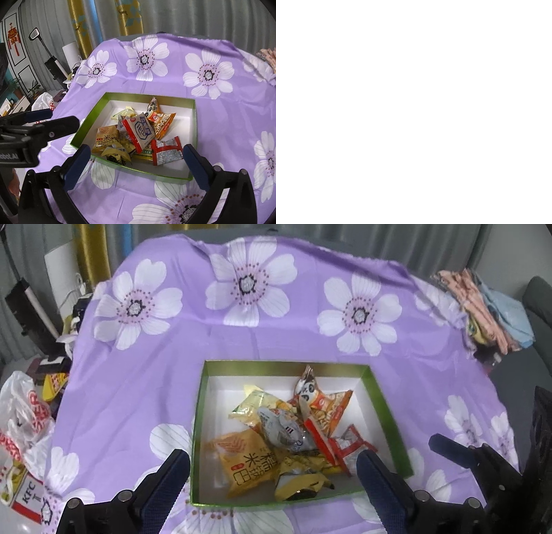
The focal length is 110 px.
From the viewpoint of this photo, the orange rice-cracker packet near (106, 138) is 264 millimetres away.
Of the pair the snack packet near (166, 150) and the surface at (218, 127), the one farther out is the surface at (218, 127).
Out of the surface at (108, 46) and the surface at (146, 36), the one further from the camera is the surface at (108, 46).
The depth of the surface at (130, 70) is 535 millimetres.
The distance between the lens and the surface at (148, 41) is 437 millimetres.
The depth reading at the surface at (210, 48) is 330 millimetres.
